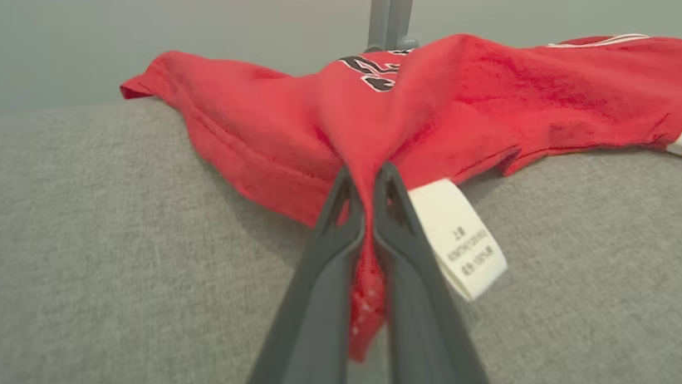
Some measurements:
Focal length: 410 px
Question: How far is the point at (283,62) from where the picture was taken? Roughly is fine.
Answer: 563 millimetres

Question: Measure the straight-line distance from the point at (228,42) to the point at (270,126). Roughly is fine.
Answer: 426 millimetres

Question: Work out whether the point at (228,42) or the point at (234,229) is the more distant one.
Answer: The point at (228,42)

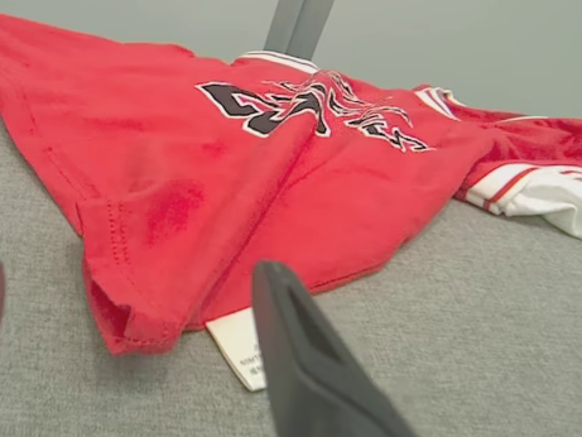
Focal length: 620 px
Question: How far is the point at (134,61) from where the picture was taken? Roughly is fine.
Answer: 409 millimetres

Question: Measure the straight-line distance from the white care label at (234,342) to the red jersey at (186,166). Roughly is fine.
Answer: 100 millimetres

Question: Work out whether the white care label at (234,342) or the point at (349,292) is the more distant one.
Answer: The point at (349,292)

